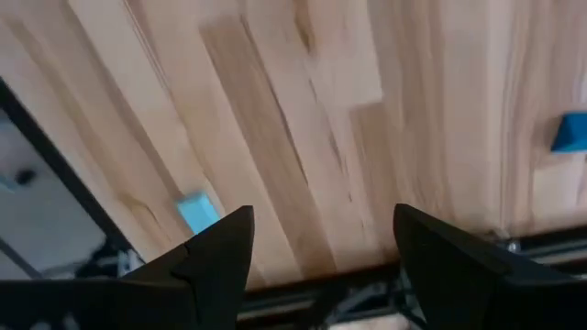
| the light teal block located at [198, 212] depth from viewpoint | 318 millimetres |
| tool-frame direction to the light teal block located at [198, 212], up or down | down |
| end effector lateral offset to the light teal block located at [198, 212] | left: 119 millimetres |
